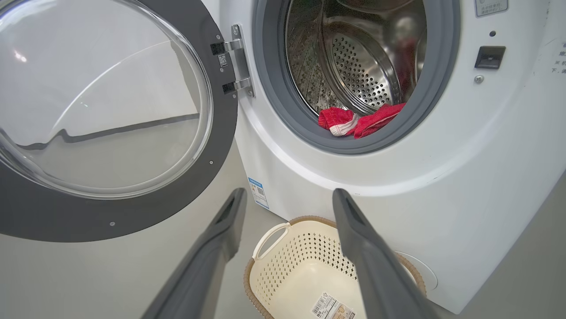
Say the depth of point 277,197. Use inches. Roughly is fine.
24 inches

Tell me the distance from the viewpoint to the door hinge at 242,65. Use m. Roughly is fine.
0.46 meters

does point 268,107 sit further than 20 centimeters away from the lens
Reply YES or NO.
YES

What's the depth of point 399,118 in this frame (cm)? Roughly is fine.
30 centimeters

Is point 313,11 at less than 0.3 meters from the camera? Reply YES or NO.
NO

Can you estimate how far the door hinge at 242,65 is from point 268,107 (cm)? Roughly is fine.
10 centimeters

